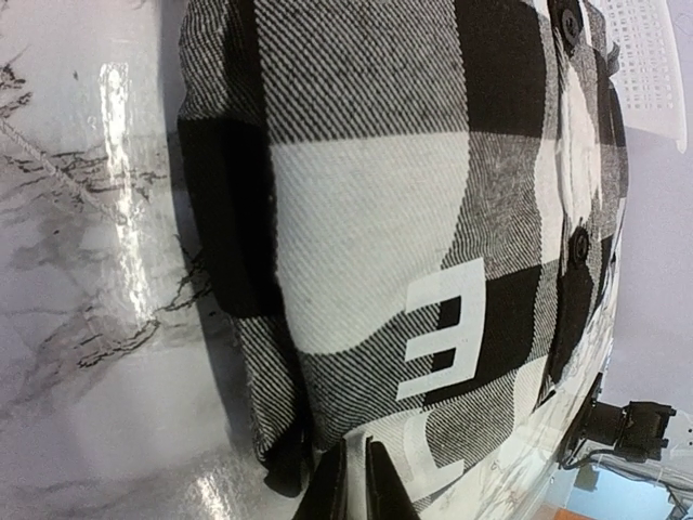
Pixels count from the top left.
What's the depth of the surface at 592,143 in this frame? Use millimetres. It's 101 mm away.
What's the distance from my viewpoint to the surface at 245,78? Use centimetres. Around 5 cm.
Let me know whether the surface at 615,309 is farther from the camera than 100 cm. No
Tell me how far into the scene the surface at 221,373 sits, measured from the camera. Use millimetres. Its depth is about 85 mm.
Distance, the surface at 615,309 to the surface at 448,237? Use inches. About 25 in apart.
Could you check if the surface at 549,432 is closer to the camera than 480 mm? Yes
